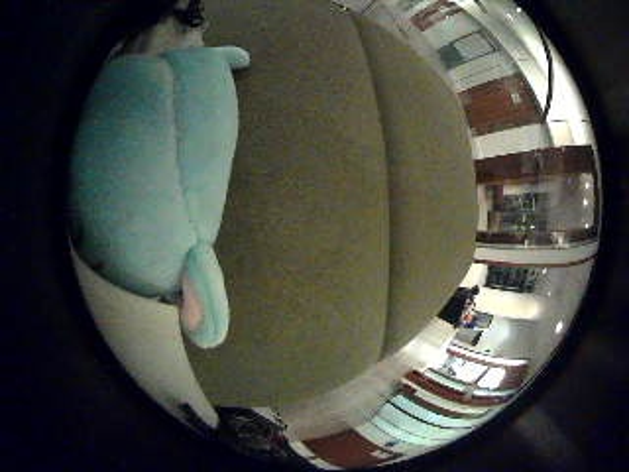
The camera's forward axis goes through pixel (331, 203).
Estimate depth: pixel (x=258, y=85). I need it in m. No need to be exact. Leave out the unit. 0.09
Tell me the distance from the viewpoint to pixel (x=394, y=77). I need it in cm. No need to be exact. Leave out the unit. 18
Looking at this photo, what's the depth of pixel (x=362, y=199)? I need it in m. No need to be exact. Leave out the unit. 0.13
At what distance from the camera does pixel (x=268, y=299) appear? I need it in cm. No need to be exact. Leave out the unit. 8
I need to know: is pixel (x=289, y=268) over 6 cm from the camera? yes
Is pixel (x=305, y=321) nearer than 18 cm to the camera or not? yes
